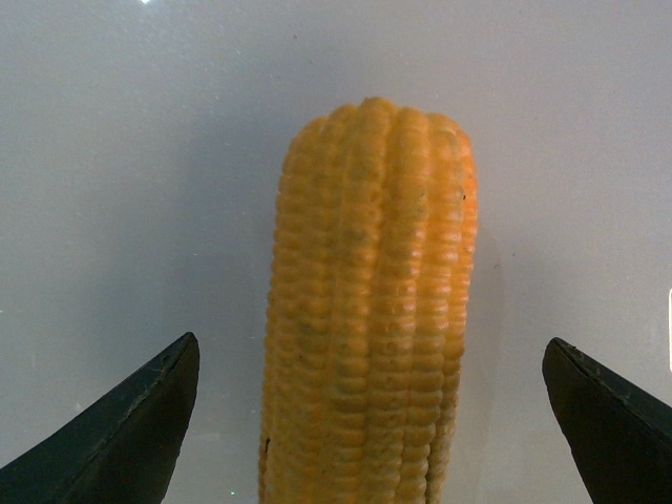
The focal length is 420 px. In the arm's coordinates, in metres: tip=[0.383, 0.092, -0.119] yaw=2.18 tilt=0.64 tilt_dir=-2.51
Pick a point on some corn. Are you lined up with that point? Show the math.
Corn: at (368, 242)
Going straight down, the gripper lands at: (369, 350)
Offset right in the image ≈ -0.001 m
Offset up in the image ≈ 0.024 m
Image right, in the arm's axes = (cos(yaw), sin(yaw)) = (cos(2.18), sin(2.18)) = (-0.572, 0.820)
Image up, in the arm's axes = (-sin(yaw), cos(yaw)) = (-0.820, -0.572)
Move = offset right × image right + offset up × image up = -0.001 × (-0.572, 0.820) + 0.024 × (-0.820, -0.572) = (-0.019, -0.015) m
Target = tip + move = (0.383, 0.092) + (-0.019, -0.015) = (0.364, 0.077) m
Distance to move = √((-0.019)² + (-0.015)²) = 0.024 m
Lined up (within 0.02 m)? 0.024 ≥ 0.02, so no
